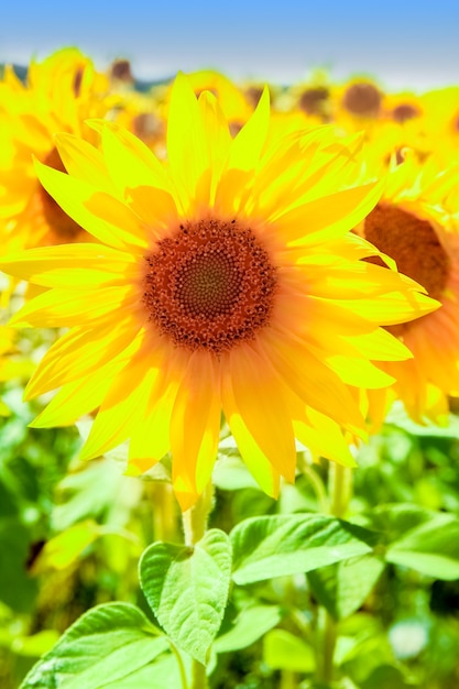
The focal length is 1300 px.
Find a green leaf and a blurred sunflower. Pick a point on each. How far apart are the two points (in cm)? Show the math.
Green leaf: at (293, 545), depth ≈ 93.7 cm
Blurred sunflower: at (356, 104), depth ≈ 250.3 cm
Offset in the image plane ≈ 63.7 cm
Depth offset = 250.3 − 93.7 = 156.6 cm
Distance = √(offset in the image plane² + depth offset²) = √(63.7² + 156.6²) = 169.1 cm
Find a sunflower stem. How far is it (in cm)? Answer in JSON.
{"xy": [324, 614], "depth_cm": 115.0}
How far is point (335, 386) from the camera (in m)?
0.880
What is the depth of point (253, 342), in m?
0.952
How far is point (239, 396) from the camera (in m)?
0.913
